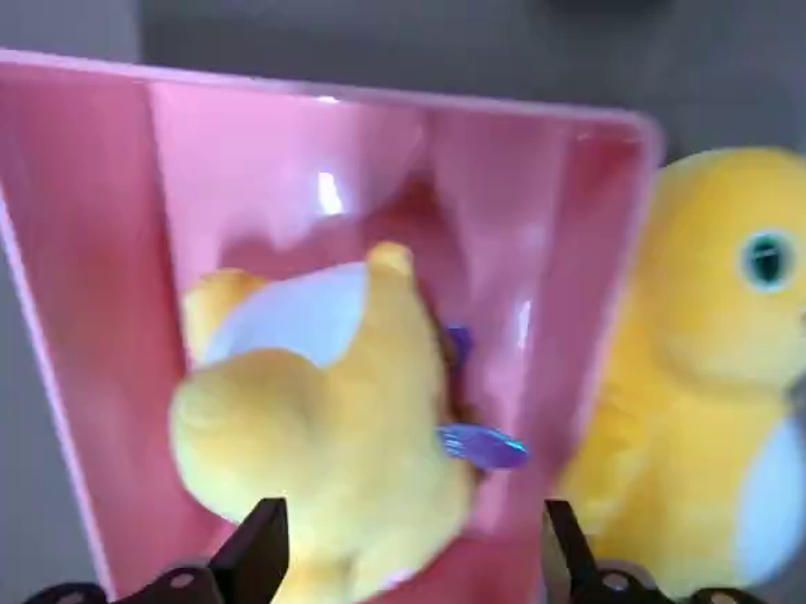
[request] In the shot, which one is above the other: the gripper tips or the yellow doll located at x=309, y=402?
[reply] the yellow doll located at x=309, y=402
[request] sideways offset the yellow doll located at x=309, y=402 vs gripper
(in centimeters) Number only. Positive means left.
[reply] 4.8
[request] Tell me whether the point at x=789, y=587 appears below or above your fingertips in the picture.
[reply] below
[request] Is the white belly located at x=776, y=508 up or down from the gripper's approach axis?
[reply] down
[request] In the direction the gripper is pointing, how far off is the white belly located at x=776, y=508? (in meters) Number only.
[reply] 0.089
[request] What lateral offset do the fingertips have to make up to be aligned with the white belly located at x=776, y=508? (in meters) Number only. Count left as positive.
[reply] -0.158
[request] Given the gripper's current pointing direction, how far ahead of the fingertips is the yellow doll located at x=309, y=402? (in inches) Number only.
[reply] 2.5
